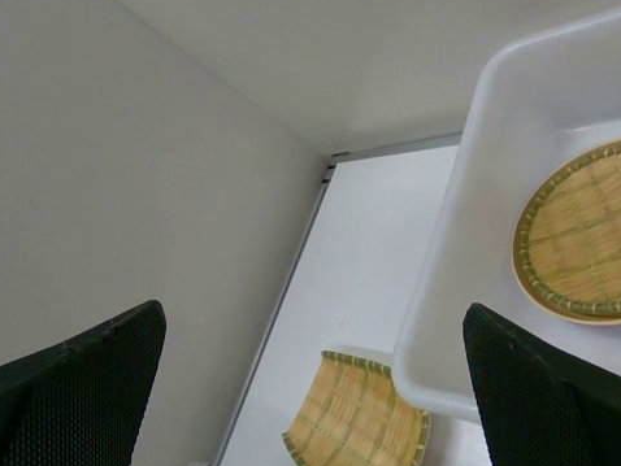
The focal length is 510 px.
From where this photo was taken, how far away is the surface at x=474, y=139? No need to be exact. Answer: 524 millimeters
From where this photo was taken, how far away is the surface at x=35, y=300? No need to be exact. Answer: 688 millimeters
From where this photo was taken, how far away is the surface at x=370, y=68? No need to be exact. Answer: 682 millimeters
